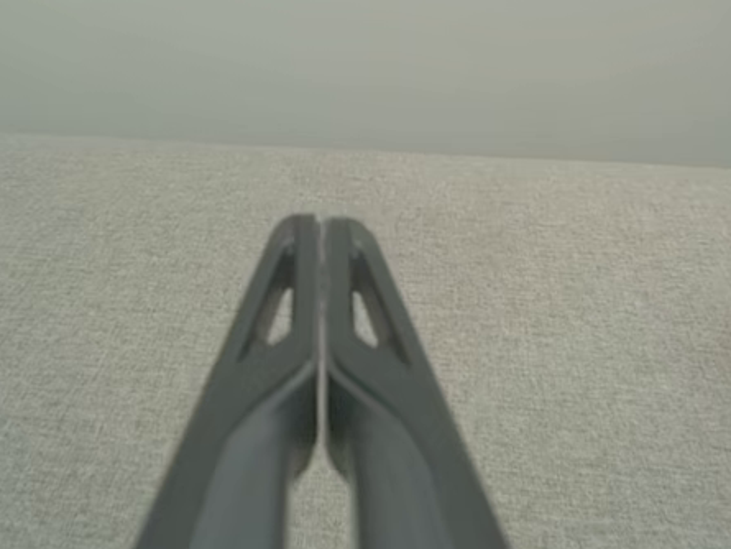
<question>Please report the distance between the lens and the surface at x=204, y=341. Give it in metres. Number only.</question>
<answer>0.331</answer>
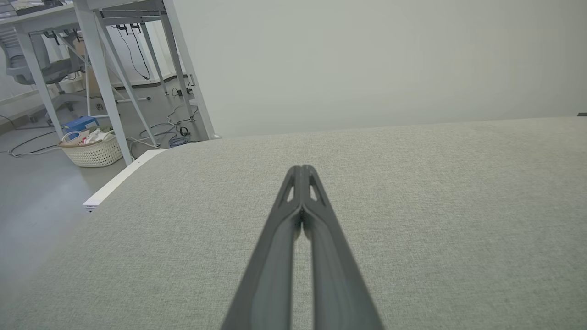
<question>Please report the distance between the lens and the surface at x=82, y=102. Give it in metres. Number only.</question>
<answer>2.264</answer>
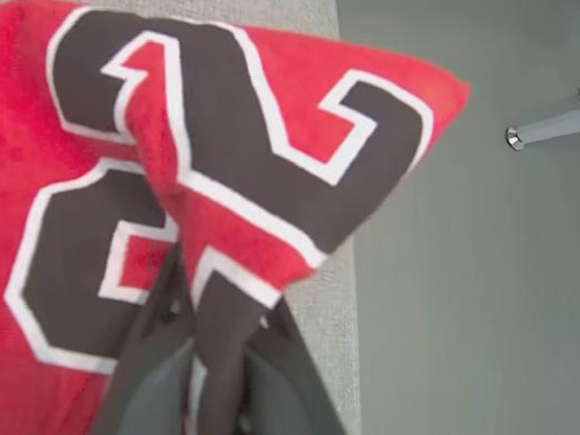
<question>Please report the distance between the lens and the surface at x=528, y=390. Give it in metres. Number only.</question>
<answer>0.852</answer>
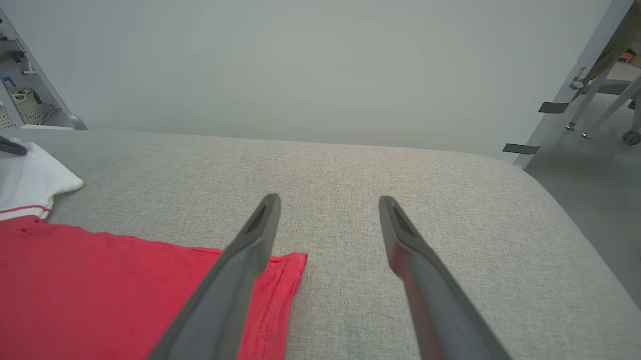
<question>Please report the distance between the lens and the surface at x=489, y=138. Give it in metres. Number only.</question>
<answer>0.491</answer>
